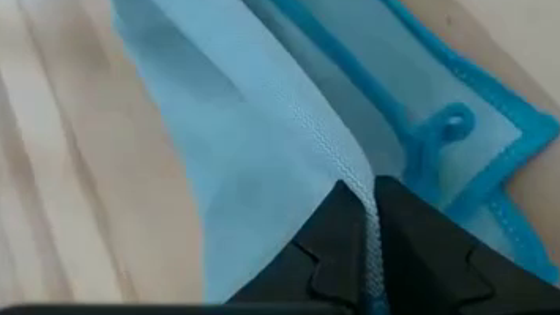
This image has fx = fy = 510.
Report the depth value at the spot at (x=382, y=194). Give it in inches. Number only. 3.7
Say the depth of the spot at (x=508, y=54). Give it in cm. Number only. 13.6
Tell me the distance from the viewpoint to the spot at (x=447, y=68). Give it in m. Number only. 0.146
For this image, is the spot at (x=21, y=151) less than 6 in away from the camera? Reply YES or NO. NO
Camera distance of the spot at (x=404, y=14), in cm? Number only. 15.3
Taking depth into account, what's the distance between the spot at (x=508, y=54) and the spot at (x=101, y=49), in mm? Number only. 196
